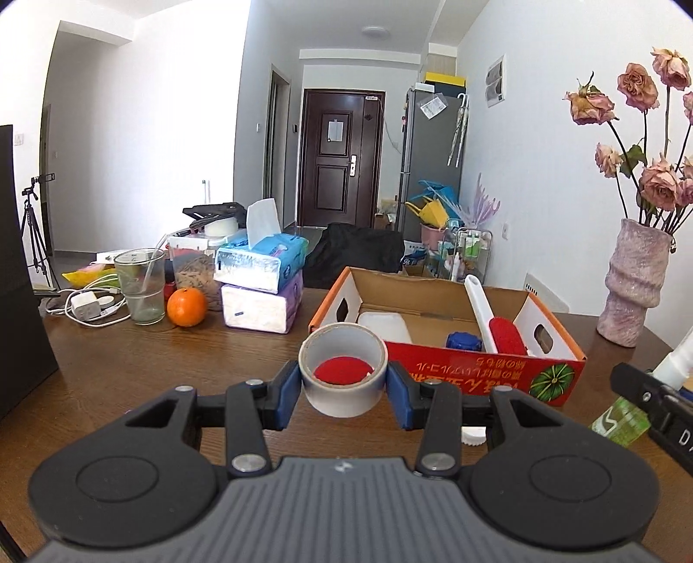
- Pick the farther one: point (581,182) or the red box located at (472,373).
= point (581,182)
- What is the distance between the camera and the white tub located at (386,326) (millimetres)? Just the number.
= 419
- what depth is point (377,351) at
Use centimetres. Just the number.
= 15.0
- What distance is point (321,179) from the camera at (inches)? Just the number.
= 178.5
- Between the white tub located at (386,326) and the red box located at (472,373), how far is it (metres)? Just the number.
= 0.135
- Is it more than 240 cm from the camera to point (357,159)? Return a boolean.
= true
